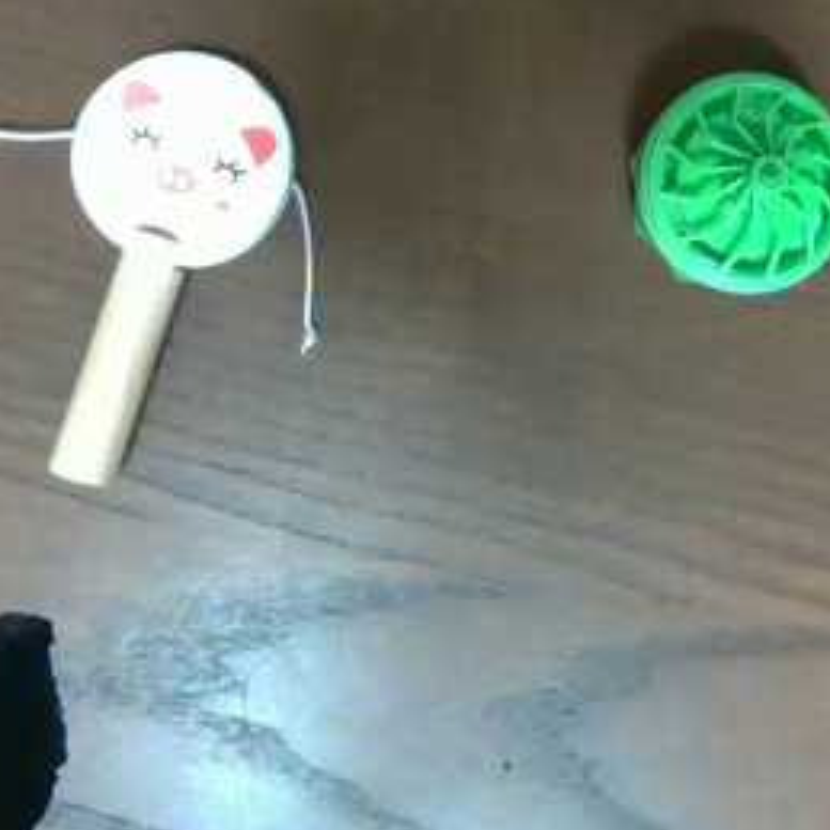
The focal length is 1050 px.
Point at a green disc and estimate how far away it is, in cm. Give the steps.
Position in the image: (741, 165)
Endpoints: (668, 109), (823, 263)
Size in the image = sqrt((823 - 668)^2 + (263 - 109)^2) = 218 px
True size ≈ 5.1 cm
Distance = focal length * true size / size in the image = 1050 * 5.1 / 218 = 24.6 cm
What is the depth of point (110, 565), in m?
0.249
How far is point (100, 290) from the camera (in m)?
0.248
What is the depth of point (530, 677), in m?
0.263
